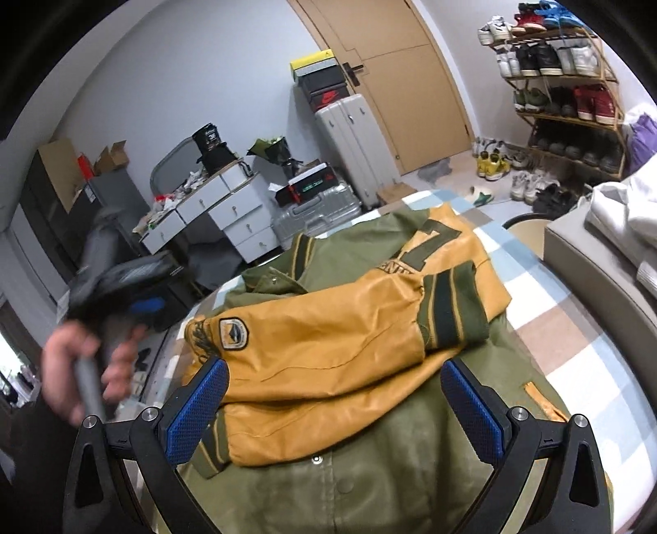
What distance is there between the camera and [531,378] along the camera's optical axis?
136 mm

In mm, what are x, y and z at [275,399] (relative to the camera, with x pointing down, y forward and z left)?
(101, 201, 54)

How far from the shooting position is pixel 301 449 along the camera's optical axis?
163 mm

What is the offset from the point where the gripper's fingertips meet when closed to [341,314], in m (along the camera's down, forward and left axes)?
(-0.007, 0.120, -0.004)

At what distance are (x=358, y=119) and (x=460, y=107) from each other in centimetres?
102.8

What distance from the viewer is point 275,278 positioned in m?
0.35

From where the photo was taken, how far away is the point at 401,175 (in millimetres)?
1736

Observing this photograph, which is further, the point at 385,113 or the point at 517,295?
the point at 385,113

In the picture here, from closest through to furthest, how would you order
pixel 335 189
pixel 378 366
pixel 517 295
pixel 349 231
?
pixel 378 366 → pixel 517 295 → pixel 349 231 → pixel 335 189

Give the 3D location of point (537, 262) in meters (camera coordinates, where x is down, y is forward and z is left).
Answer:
(-0.026, 0.234, -0.241)

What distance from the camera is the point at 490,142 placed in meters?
1.29

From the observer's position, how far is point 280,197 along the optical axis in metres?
1.26

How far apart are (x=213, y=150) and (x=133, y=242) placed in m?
0.87

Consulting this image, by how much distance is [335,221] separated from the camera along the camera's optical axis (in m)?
1.21

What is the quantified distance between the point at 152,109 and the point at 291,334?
213.6 cm

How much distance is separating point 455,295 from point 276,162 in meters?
1.56

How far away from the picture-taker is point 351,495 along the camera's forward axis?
0.14 metres

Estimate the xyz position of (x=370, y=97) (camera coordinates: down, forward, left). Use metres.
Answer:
(-1.288, 1.403, -0.234)

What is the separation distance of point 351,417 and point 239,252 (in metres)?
1.57

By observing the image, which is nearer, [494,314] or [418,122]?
[494,314]

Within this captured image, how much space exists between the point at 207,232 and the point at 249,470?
1874 millimetres

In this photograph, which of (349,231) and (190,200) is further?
(190,200)

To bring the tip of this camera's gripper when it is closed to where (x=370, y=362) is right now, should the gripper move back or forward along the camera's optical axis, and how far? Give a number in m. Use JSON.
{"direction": "forward", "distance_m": 0.051}

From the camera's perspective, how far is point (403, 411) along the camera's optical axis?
0.17m

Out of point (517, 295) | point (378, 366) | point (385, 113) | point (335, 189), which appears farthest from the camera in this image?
point (385, 113)

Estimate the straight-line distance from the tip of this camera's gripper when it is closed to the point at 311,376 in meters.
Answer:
0.09

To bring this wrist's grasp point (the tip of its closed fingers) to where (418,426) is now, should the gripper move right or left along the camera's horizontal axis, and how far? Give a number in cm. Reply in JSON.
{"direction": "right", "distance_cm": 5.9}
